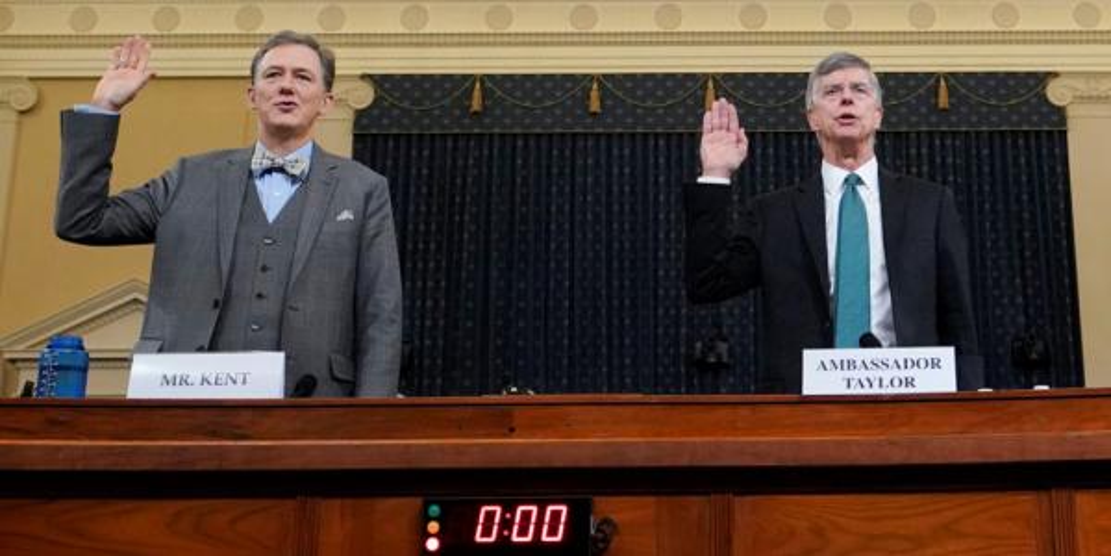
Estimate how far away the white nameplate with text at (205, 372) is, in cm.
195.8
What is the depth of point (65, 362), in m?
2.27
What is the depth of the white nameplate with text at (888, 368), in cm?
192.8
